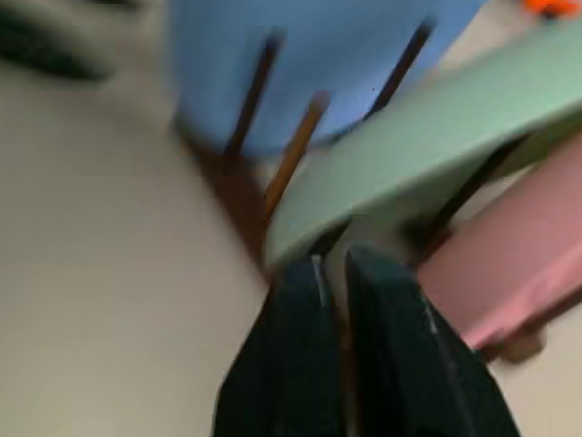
delta depth the spot at column 199, row 258 vs the spot at column 124, row 339? Answer in cm. Just the number.
3.7
delta depth the spot at column 232, row 216 vs the spot at column 508, row 414? Answer in cm. Just the number.
20.9
delta depth the spot at column 220, row 234 vs the spot at column 408, row 323? Answer in cm. Just the number.
20.2
